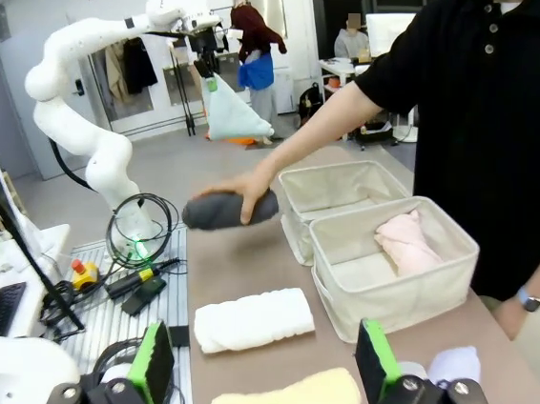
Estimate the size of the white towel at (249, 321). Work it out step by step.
Real size ≈ 21.2 cm
Edges: (196, 334), (309, 308)
Size in the image = √((309 - 196)² + (334 - 308)²) = 116 px
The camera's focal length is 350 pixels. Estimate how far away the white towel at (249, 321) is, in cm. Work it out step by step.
Depth = focal length × real size / size in the image = 350 × 21.2 / 116 = 64.0 cm
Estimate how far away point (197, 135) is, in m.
4.15
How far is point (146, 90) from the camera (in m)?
4.03
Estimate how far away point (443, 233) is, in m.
0.67
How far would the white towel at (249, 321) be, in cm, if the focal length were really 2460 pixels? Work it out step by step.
Depth = focal length × real size / size in the image = 2460 × 21.2 / 116 = 449.6 cm
